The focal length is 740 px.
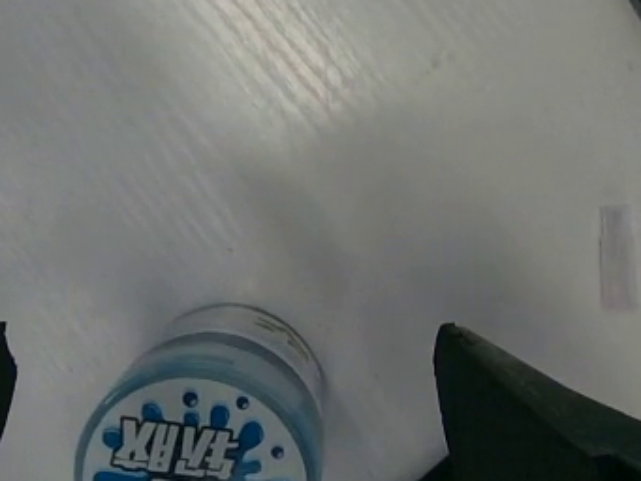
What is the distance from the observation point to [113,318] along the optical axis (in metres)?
0.248

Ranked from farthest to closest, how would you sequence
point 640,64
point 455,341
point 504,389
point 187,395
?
point 640,64, point 187,395, point 455,341, point 504,389

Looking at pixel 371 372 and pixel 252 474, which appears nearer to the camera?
pixel 252 474

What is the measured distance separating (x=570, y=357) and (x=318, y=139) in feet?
0.356

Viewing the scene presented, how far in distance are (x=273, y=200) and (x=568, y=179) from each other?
0.308ft

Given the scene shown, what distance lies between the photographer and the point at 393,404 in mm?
251

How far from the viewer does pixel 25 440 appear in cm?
25.4

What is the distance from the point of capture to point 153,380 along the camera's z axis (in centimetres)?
18.1

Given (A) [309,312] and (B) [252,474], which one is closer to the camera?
(B) [252,474]

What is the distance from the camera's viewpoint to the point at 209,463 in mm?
182

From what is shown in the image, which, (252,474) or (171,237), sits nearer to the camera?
(252,474)

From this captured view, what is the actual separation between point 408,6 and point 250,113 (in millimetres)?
60

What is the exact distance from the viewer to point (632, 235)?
24.3 cm

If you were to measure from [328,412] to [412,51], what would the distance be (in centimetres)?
12.2

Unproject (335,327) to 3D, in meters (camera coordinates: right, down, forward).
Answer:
(0.005, 0.029, 0.248)

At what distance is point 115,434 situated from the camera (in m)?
0.181

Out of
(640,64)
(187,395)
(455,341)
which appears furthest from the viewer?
(640,64)

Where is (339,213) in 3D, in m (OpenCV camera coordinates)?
(0.006, -0.009, 0.243)

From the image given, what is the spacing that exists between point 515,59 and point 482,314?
0.082m

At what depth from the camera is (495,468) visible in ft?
0.378

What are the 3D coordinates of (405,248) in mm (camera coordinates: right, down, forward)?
(27, 3, 244)

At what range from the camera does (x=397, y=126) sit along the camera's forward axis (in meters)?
0.240

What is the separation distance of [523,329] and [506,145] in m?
0.060
